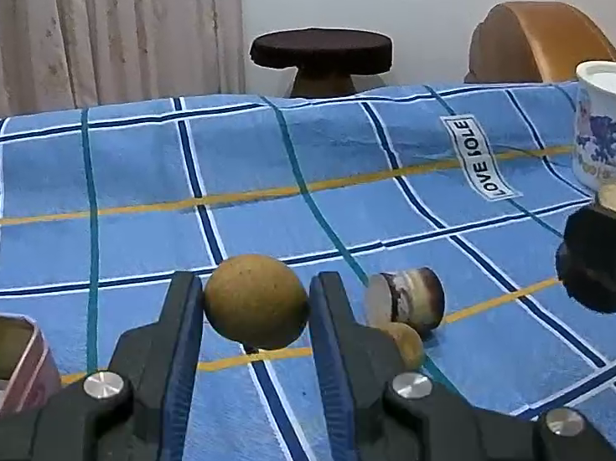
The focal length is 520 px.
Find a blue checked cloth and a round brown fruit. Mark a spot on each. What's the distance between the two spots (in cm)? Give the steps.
Blue checked cloth: pixel (66, 218), depth: about 35.6 cm
Round brown fruit: pixel (252, 294), depth: about 12.1 cm
Offset across the image: about 13.5 cm
Depth offset = 35.6 - 12.1 = 23.5 cm
Distance = sqrt(offset across the image^2 + depth offset^2) = sqrt(13.5^2 + 23.5^2) = 27.1 cm
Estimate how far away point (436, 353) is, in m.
0.225
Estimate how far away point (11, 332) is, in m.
0.195
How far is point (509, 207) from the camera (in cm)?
35.8
